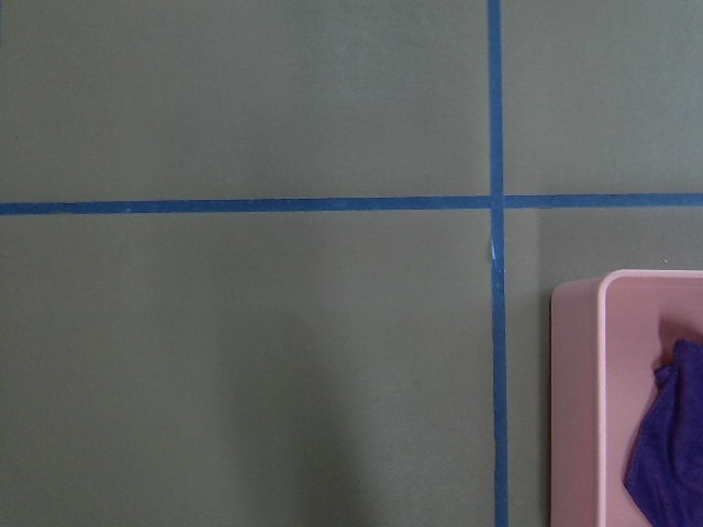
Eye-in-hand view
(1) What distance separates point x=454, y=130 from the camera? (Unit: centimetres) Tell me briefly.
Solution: 39.5 centimetres.
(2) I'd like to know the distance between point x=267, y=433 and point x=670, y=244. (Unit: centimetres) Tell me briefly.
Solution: Roughly 34.3 centimetres.
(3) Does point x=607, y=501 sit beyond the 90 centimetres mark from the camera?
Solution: nope
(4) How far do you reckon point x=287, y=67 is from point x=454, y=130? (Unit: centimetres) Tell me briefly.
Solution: Straight line: 14.0 centimetres.
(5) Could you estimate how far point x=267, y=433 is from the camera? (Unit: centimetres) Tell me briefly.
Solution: 39.5 centimetres or so.
